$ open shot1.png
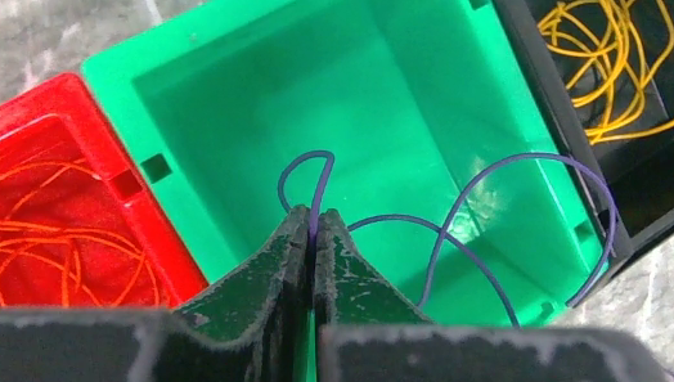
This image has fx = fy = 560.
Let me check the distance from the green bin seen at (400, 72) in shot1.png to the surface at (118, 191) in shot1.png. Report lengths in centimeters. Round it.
14

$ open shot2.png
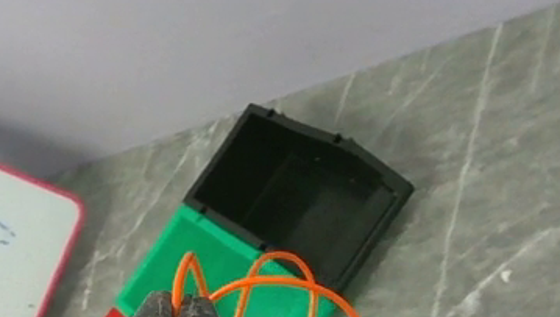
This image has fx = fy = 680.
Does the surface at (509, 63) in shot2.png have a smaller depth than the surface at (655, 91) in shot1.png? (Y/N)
N.

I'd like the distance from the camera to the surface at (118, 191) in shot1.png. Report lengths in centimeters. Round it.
16

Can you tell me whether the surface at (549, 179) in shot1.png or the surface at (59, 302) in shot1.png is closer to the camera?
surface at (549, 179) in shot1.png

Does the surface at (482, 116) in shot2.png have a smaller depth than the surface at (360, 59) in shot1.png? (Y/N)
N.

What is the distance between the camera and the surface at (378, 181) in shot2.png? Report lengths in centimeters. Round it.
61

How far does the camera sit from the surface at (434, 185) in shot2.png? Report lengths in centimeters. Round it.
62

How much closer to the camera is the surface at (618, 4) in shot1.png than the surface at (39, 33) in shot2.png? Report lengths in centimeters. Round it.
47

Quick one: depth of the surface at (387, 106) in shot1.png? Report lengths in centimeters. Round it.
25

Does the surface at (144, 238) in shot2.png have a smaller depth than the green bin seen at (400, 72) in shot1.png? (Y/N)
N.

